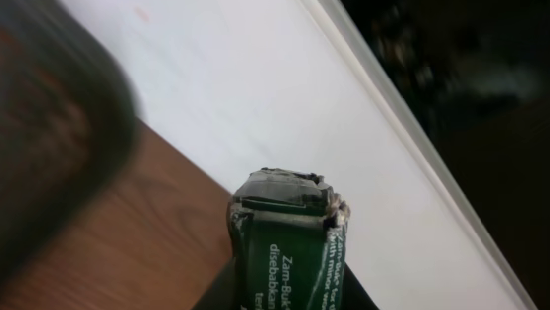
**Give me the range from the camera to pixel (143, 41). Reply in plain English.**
The distance from the camera to pixel (143, 41) is 461 mm.

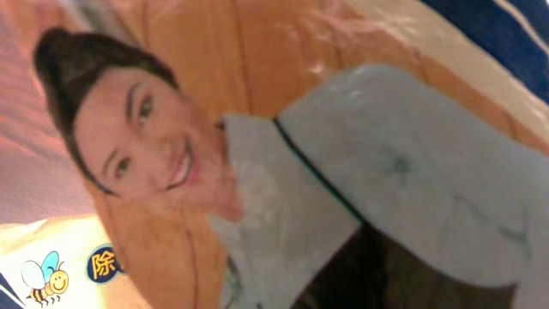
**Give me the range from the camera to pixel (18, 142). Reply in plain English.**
The distance from the camera to pixel (18, 142) is 244 mm.

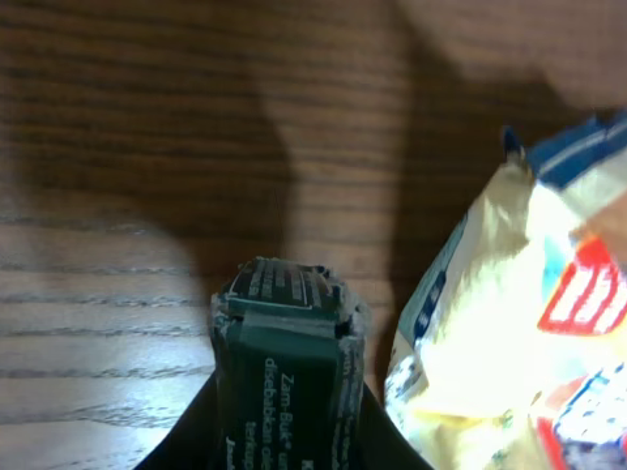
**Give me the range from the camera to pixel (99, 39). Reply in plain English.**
The distance from the camera to pixel (99, 39) is 104 mm.

